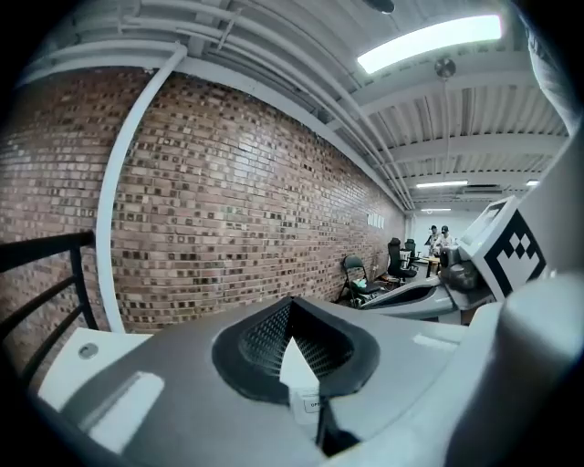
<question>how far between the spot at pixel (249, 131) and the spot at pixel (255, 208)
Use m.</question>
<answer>From the spot at pixel (249, 131) to the spot at pixel (255, 208) it is 0.689 m.</answer>
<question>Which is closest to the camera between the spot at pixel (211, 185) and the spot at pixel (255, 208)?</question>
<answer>When the spot at pixel (211, 185) and the spot at pixel (255, 208) are compared by distance to the camera, the closer is the spot at pixel (211, 185).</answer>
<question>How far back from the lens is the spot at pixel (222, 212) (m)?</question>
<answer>The camera depth at the spot at pixel (222, 212) is 0.948 m.</answer>
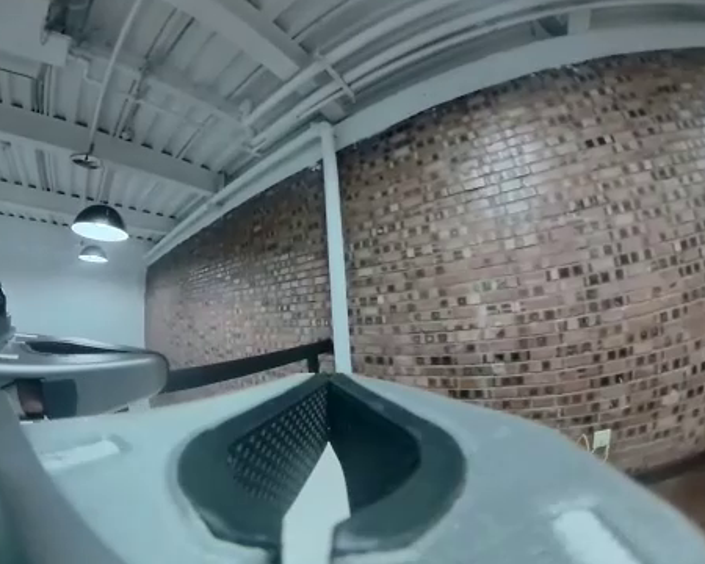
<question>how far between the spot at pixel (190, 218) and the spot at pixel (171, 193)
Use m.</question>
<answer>From the spot at pixel (190, 218) to the spot at pixel (171, 193) it is 0.617 m.</answer>
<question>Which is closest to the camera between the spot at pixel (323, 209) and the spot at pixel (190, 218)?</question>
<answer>When the spot at pixel (323, 209) and the spot at pixel (190, 218) are compared by distance to the camera, the closer is the spot at pixel (323, 209).</answer>
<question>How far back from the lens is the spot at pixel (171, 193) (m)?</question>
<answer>The camera depth at the spot at pixel (171, 193) is 2.738 m.</answer>
